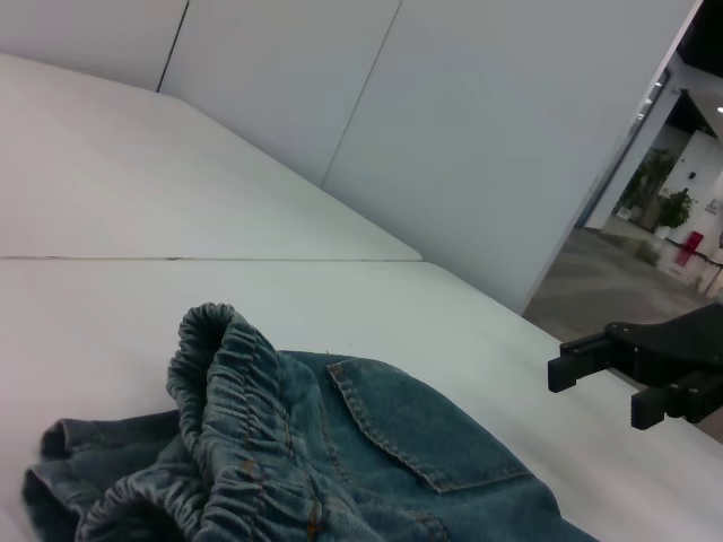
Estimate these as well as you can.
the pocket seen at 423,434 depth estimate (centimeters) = 42.6
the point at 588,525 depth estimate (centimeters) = 47.4
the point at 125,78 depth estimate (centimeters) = 121.2
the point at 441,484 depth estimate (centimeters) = 39.1
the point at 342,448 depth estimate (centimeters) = 38.9
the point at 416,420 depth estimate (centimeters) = 43.3
